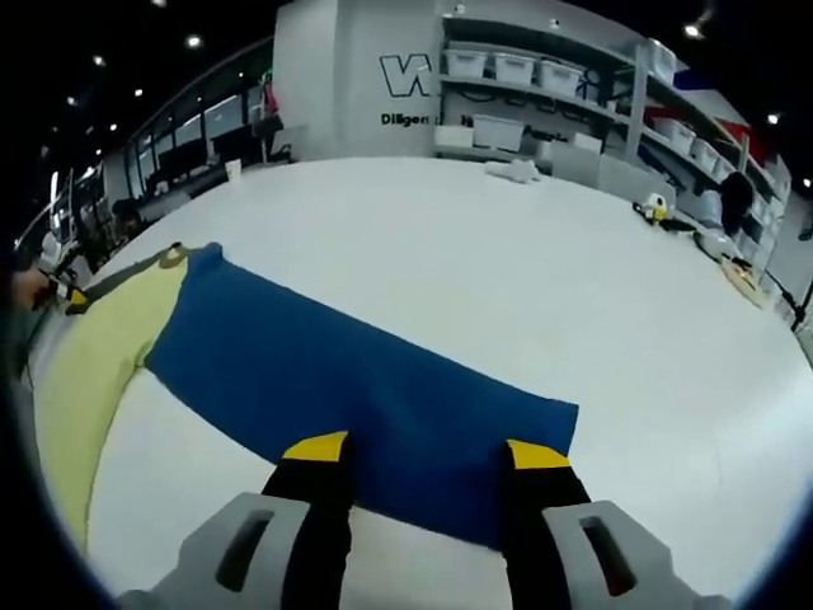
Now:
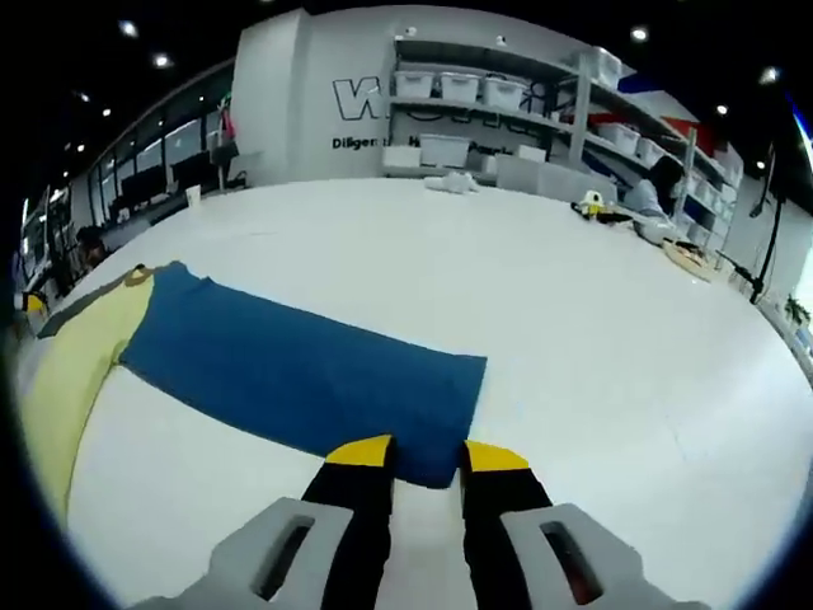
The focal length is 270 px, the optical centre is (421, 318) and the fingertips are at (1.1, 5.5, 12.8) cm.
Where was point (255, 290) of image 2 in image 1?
[289, 281]
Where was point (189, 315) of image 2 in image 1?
[219, 312]
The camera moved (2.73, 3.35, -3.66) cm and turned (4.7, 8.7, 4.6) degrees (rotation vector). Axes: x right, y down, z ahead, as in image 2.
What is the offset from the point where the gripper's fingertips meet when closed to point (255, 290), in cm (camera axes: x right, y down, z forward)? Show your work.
Same point in image 1: (289, 281)
Lens distortion: too large to triangulate
Estimated depth ~ 23.1 cm
Right of the camera ~ -16.4 cm
Down from the camera ~ -2.8 cm
From the fingertips = (right, down, depth) - fingertips = (-16.4, -2.8, 23.1) - (1.1, 5.5, 12.8) = (-17.5, -8.3, 10.3) cm
If I closed now, would that point be between the fingertips? no
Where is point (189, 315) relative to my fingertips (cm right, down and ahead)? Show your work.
Same point in image 1: (219, 312)
Lens distortion: too large to triangulate
Estimated depth ~ 18.6 cm
Right of the camera ~ -22.0 cm
Down from the camera ~ -0.3 cm
From the fingertips = (right, down, depth) - fingertips = (-22.0, -0.3, 18.6) - (1.1, 5.5, 12.8) = (-23.1, -5.8, 5.8) cm
If I closed now, would that point be between the fingertips? no
